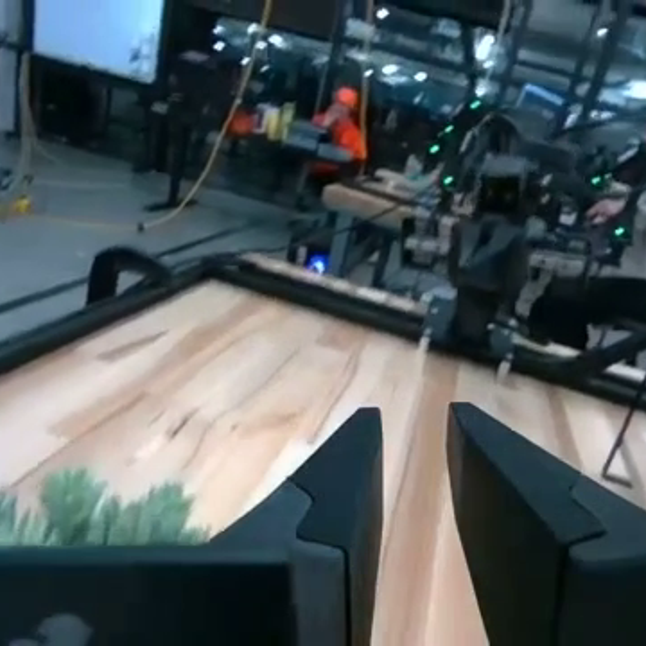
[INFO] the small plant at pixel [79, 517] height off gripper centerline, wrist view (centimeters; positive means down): +5.3
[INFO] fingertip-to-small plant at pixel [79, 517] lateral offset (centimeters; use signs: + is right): -9.1
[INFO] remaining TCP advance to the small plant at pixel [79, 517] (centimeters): 4.2
